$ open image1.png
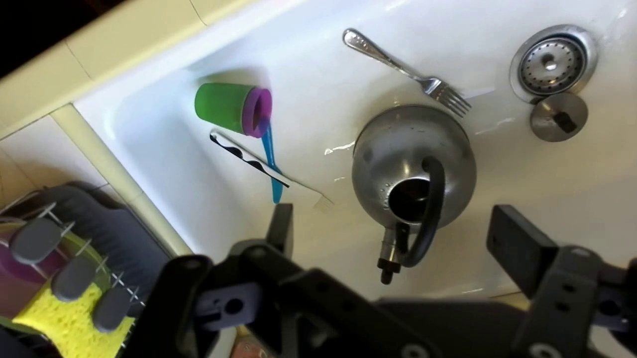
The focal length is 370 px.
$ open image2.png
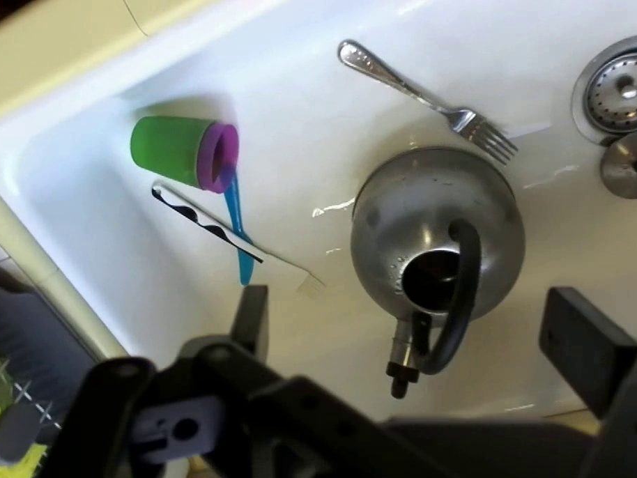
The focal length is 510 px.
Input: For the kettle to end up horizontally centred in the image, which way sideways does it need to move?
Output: left
